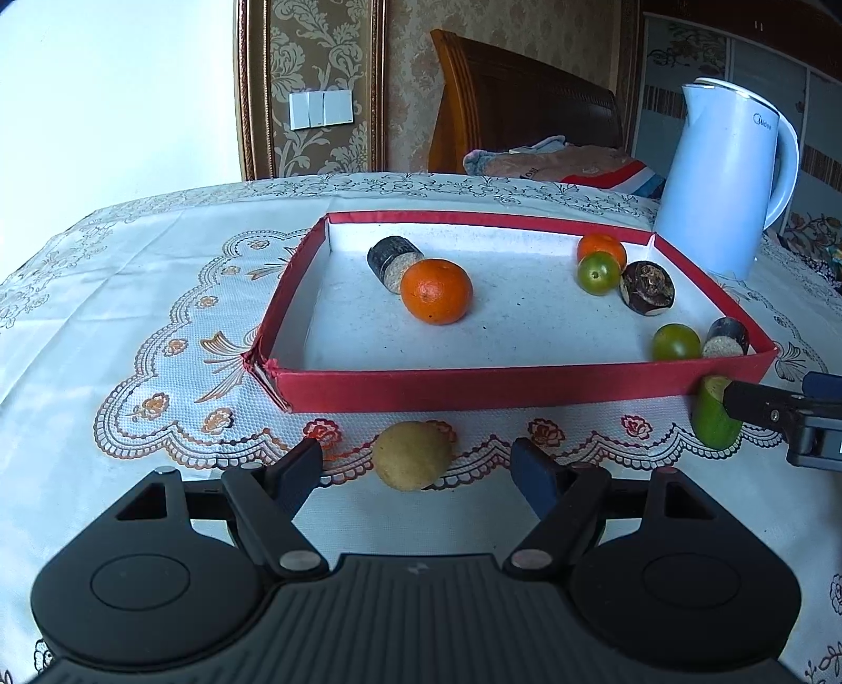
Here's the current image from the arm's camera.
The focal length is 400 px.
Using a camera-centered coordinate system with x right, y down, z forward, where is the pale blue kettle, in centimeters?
(34.7, -17.1, 32.7)
